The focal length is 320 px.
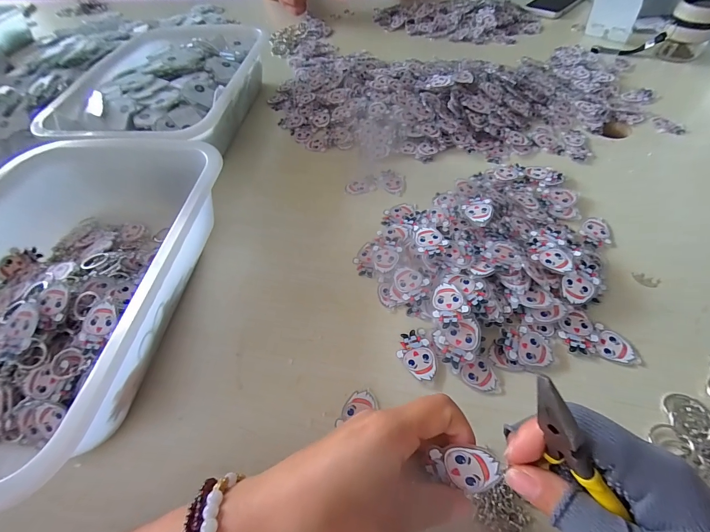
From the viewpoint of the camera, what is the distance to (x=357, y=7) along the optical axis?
2.565ft

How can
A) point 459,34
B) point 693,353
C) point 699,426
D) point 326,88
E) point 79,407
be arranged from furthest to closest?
point 459,34
point 326,88
point 693,353
point 699,426
point 79,407

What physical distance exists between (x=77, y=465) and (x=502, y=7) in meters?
0.970

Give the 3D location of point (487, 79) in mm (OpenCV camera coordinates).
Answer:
(204, -288, 491)

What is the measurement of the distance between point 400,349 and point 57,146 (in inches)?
18.69

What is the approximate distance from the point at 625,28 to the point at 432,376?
724 millimetres

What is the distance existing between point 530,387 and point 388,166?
1.013 feet

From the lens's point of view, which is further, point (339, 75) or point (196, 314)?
point (339, 75)

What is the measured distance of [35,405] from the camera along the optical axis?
25.4cm

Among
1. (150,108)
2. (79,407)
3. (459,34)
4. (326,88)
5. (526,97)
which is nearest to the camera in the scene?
(79,407)

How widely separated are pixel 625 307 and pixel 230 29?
0.740m

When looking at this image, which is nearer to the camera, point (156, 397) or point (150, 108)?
point (156, 397)

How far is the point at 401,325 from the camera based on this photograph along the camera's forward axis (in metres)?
0.301

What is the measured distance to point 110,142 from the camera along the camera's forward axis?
43.1 centimetres

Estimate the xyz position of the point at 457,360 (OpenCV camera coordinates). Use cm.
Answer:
(8.8, 8.1, 27.1)

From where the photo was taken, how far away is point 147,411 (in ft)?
0.908

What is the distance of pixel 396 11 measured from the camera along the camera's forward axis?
2.406ft

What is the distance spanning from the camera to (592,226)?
0.345m

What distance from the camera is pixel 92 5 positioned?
902 mm

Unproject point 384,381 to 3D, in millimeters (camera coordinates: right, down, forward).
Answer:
(26, 99, 272)

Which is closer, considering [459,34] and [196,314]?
[196,314]

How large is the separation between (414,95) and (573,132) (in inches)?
8.97

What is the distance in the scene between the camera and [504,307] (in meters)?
0.289
